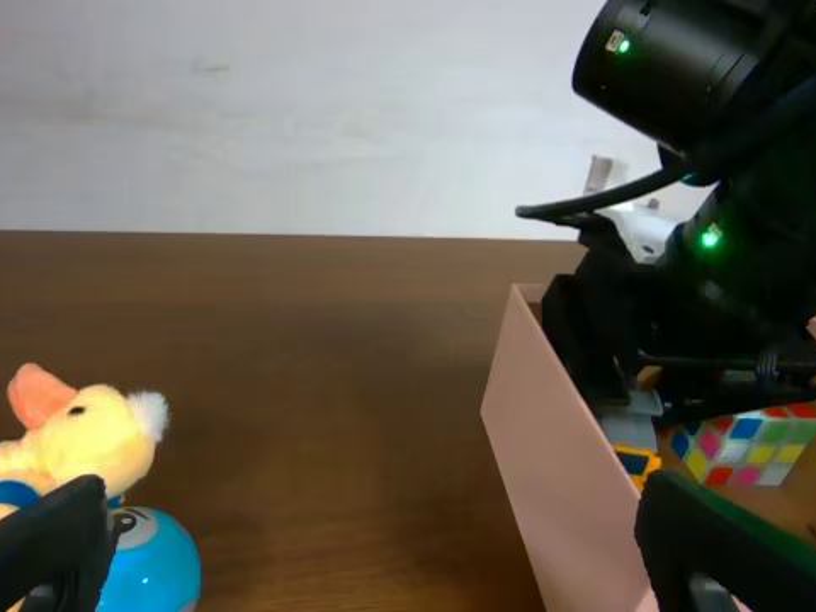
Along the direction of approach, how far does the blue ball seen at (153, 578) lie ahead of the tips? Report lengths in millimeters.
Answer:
71 mm or so.
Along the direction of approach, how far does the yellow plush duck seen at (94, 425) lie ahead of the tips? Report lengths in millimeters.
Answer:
120 mm or so.
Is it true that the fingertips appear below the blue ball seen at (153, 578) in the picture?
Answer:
No.
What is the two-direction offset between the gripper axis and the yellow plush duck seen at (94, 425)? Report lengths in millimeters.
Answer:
Shift 124 mm left and 79 mm down.
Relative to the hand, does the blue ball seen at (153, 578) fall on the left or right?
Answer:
Left, that's it.
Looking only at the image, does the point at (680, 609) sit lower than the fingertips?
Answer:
Yes.
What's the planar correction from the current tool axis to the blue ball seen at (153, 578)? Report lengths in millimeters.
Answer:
Go 85 mm left and 112 mm down.
